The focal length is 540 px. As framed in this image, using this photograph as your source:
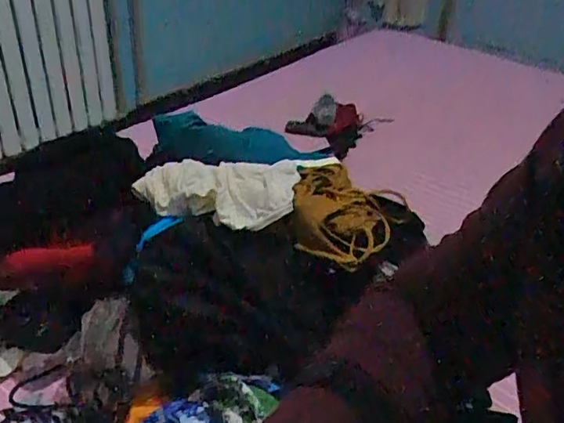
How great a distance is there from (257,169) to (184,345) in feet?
0.69

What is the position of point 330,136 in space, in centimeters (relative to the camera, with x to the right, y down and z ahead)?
(9.6, -14.8, 107.2)

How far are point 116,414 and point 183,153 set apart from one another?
1.094 feet

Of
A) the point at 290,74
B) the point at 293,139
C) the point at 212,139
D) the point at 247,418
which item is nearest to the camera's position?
the point at 247,418

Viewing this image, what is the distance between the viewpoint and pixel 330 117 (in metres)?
1.05

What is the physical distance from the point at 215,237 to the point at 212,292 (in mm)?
63

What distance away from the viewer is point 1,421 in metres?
0.57

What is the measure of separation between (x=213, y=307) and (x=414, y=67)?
0.74 m

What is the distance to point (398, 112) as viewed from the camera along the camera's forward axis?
1.14m

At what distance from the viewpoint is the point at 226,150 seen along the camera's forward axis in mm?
770

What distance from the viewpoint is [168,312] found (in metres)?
0.58

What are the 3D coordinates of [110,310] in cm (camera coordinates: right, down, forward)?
(-18.4, 10.6, 58.0)

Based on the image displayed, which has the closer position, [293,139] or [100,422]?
[100,422]

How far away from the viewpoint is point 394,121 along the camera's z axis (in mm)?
1095

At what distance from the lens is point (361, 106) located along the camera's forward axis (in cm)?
111.3

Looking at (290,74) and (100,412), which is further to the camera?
(290,74)

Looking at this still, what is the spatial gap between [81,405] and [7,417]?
0.275 feet

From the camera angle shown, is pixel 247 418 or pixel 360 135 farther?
pixel 360 135

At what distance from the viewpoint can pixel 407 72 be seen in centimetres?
113.5

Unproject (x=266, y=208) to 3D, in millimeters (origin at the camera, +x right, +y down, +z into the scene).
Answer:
(-16, -3, 567)

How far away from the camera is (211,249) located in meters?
0.57

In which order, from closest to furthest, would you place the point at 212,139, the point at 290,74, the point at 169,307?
the point at 169,307
the point at 212,139
the point at 290,74

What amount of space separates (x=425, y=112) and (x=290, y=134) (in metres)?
0.30
